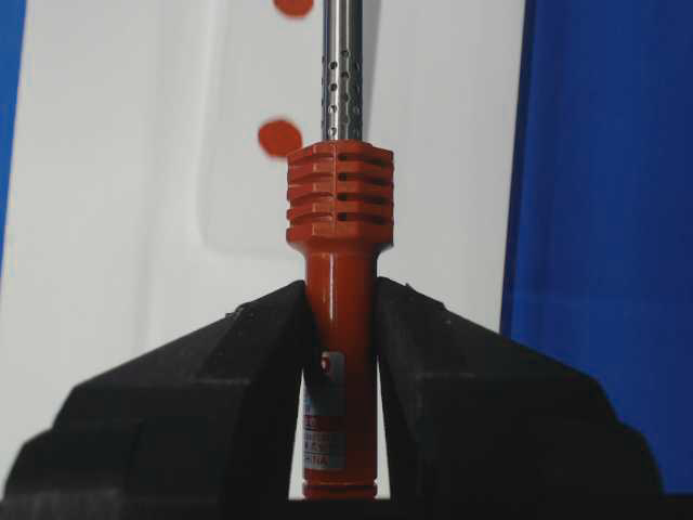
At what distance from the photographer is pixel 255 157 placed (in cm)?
30.9

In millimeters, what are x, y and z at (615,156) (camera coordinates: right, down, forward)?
(131, -54, 337)

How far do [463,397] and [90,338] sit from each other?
0.842 ft

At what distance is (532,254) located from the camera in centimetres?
33.2

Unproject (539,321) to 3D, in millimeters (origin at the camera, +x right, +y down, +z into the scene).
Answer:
(94, 24, 332)

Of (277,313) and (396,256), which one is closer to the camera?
(277,313)

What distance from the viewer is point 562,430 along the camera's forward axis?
0.074m

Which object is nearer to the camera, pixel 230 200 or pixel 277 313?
pixel 277 313

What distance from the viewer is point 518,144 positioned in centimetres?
33.2

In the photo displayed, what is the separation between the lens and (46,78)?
1.011ft

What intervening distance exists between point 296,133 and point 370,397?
0.187 meters

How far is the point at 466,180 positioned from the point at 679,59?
120mm

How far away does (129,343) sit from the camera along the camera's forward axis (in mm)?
305

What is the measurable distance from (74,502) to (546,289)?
11.59 inches

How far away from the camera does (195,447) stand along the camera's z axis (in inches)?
2.80

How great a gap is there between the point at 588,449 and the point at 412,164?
26.0 cm

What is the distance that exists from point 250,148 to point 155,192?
1.81 inches

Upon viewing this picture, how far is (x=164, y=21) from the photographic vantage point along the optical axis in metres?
0.312

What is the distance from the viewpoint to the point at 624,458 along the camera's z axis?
72 millimetres

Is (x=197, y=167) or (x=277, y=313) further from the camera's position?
(x=197, y=167)

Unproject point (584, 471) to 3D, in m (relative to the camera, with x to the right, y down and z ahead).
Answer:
(0.024, 0.020, 0.070)
